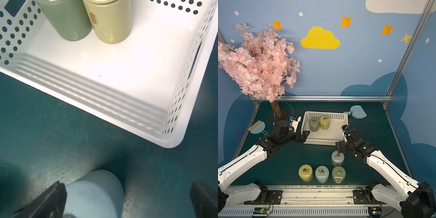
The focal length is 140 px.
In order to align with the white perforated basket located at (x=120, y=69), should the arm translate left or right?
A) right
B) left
B)
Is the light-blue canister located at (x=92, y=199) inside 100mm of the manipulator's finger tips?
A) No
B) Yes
B)
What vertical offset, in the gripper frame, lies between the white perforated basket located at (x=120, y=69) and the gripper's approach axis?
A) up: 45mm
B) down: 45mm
A)
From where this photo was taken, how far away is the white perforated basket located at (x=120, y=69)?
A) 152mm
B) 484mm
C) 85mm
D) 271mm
D)
